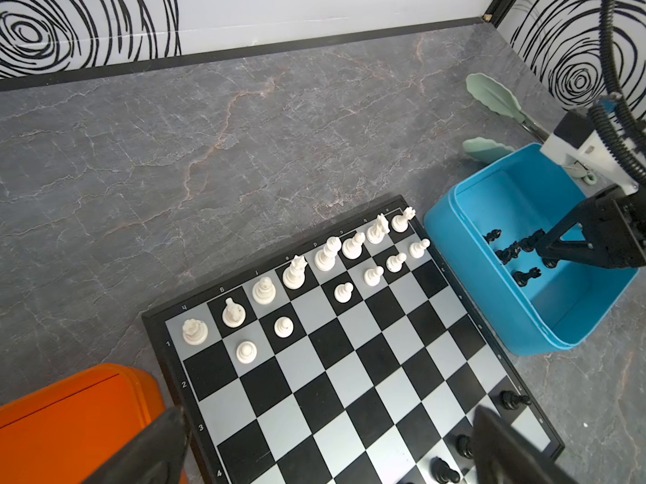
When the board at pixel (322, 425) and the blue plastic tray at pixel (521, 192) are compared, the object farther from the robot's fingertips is the blue plastic tray.
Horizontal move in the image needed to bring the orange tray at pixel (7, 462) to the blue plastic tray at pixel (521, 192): right.
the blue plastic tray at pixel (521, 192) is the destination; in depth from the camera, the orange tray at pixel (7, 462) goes farther
